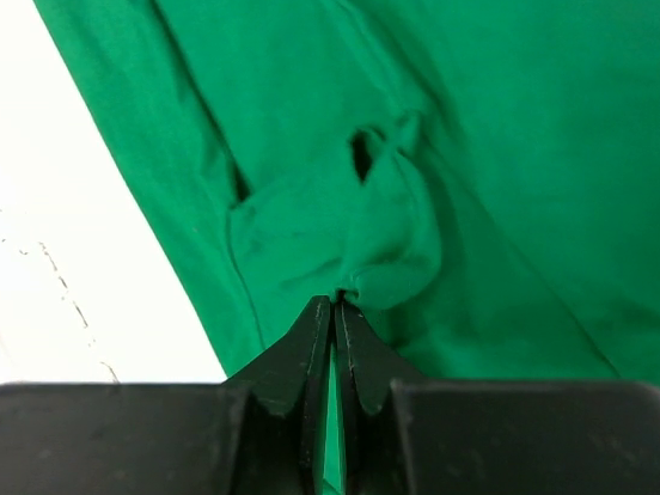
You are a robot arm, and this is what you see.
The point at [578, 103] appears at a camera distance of 5 inches.
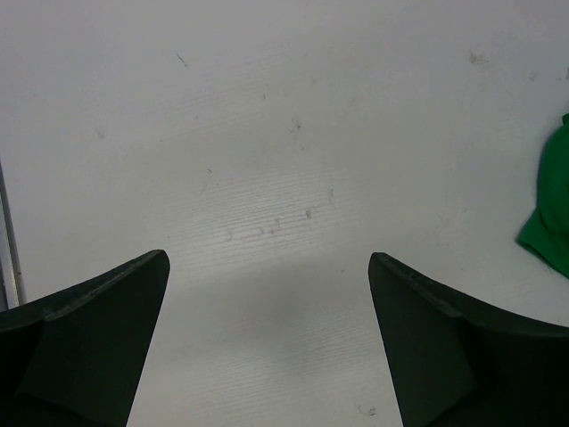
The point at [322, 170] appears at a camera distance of 13 inches.
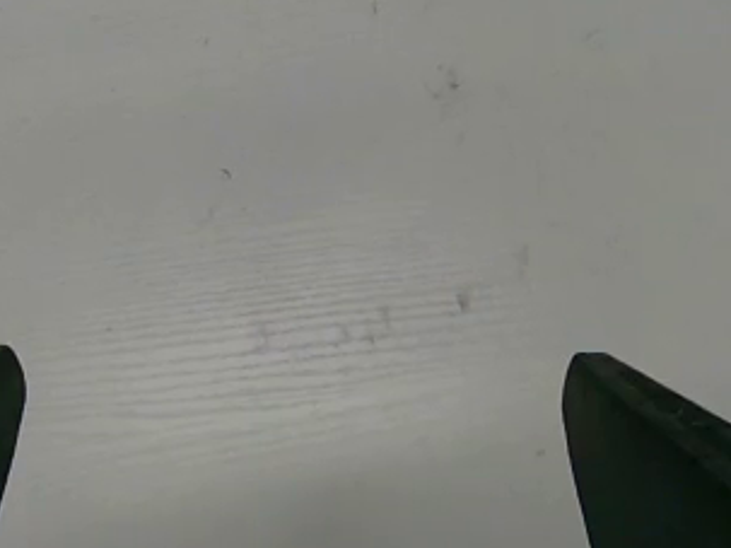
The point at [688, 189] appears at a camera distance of 15 inches.
